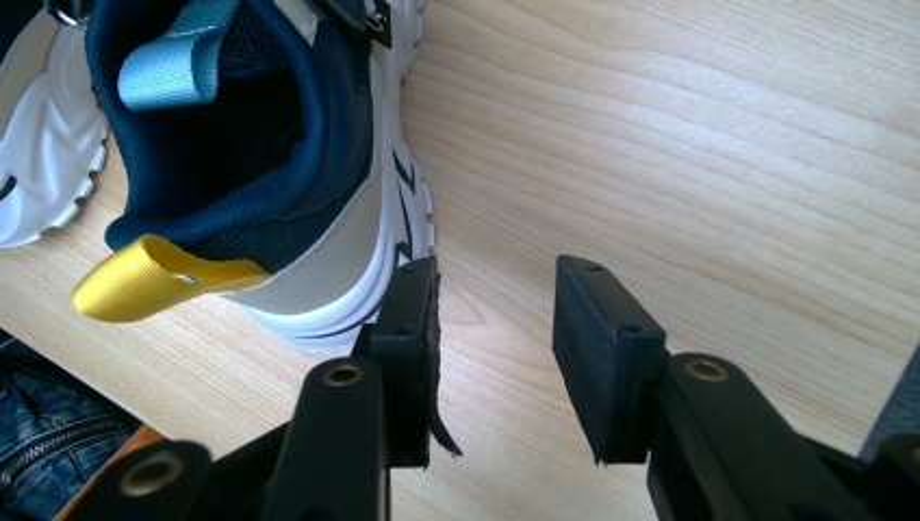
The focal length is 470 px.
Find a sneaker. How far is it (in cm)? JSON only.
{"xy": [272, 220], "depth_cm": 11.2}
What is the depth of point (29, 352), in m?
0.312
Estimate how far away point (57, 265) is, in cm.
24.0
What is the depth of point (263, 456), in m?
0.065
